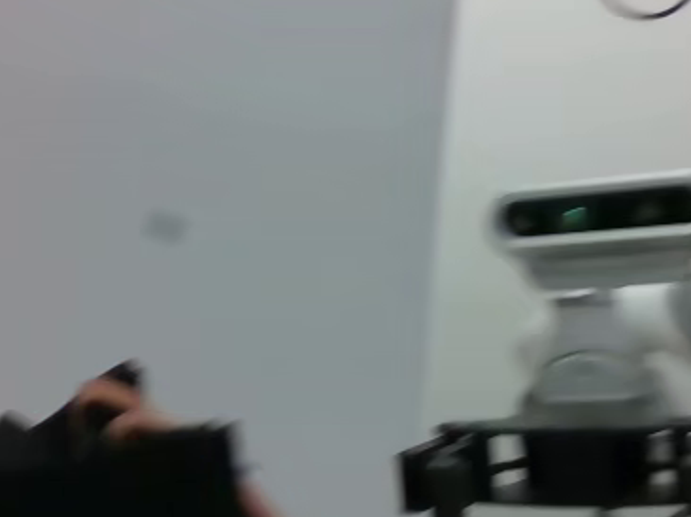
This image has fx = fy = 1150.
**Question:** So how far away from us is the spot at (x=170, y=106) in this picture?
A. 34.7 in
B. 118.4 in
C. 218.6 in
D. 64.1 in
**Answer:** A. 34.7 in

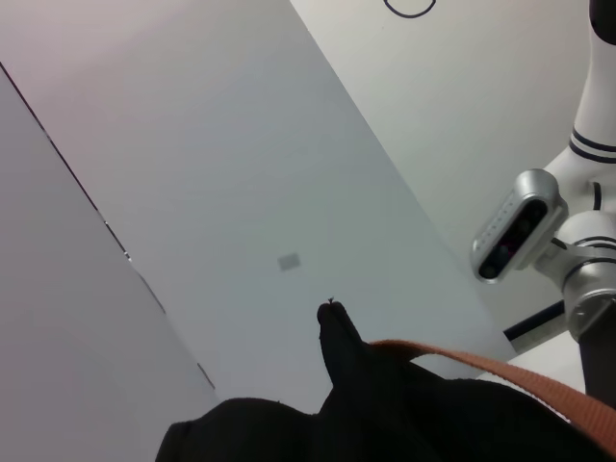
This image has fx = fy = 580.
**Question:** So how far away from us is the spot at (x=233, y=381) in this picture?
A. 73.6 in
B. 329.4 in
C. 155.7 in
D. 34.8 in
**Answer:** D. 34.8 in

